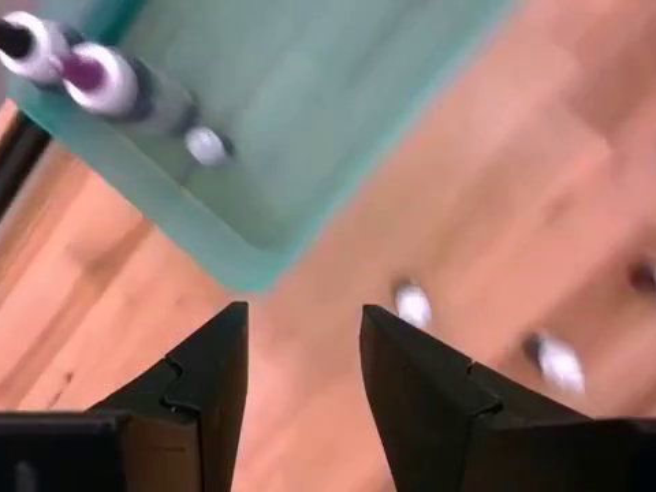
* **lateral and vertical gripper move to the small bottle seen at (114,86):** left 0.08 m and up 0.06 m
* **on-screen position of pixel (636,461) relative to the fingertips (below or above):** below
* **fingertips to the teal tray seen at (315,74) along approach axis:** 0.20 m
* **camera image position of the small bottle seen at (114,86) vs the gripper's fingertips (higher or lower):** higher
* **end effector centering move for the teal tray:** right 0.02 m and up 0.06 m
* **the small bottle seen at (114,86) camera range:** 0.20 m
